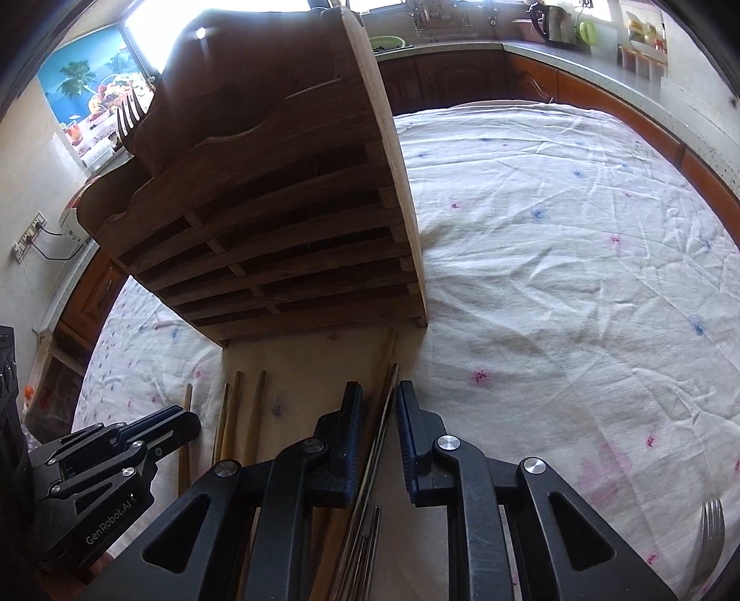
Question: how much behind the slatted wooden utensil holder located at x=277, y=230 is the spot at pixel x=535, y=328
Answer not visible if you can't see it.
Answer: About 2.9 cm

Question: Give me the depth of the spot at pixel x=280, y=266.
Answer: About 11.0 cm

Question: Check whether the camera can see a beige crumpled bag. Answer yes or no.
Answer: No

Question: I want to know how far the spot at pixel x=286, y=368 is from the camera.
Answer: About 15.0 cm

